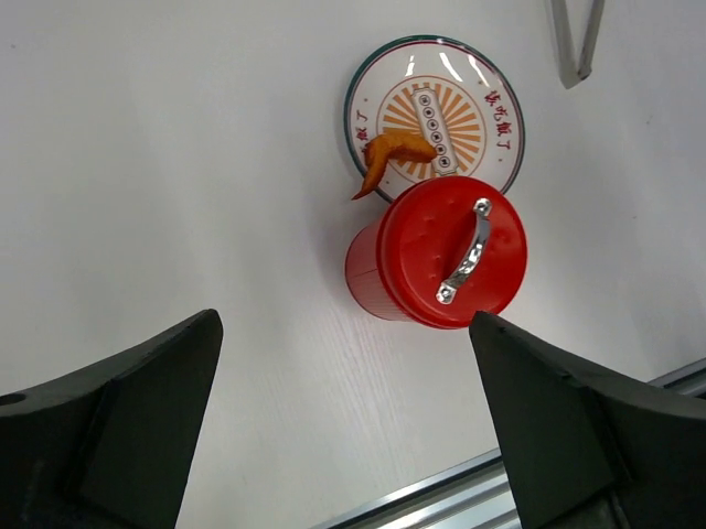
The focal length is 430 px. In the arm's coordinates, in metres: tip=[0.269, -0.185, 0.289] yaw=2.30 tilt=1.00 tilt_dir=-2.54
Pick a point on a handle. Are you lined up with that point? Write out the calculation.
Handle: at (447, 291)
Going straight down, the gripper lands at: (294, 320)
Offset right in the picture ~ 0.088 m
Offset up in the picture ~ 0.021 m
Picture right, in the arm's axes = (cos(yaw), sin(yaw)) = (cos(2.30), sin(2.30)) = (-0.666, 0.746)
Picture up, in the arm's axes = (-sin(yaw), cos(yaw)) = (-0.746, -0.666)
Move = offset right * picture right + offset up * picture up = 0.088 * (-0.666, 0.746) + 0.021 * (-0.746, -0.666) = (-0.074, 0.052) m
New position = tip + move = (0.269, -0.185) + (-0.074, 0.052) = (0.195, -0.133) m
Length of the move = sqrt((-0.074)**2 + 0.052**2) = 0.090 m
Lined up (within 0.02 m)? 0.090 >= 0.02, so no
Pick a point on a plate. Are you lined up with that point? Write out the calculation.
Plate: at (427, 85)
Going straight down, the gripper lands at: (294, 320)
Offset right in the picture ~ 0.133 m
Offset up in the picture ~ 0.254 m
Picture right, in the arm's axes = (cos(yaw), sin(yaw)) = (cos(2.30), sin(2.30)) = (-0.666, 0.746)
Picture up, in the arm's axes = (-sin(yaw), cos(yaw)) = (-0.746, -0.666)
Move = offset right * picture right + offset up * picture up = 0.133 * (-0.666, 0.746) + 0.254 * (-0.746, -0.666) = (-0.278, -0.070) m
New position = tip + move = (0.269, -0.185) + (-0.278, -0.070) = (-0.009, -0.255) m
Length of the move = sqrt((-0.278)**2 + (-0.070)**2) = 0.287 m
Lined up (within 0.02 m)? 0.287 >= 0.02, so no
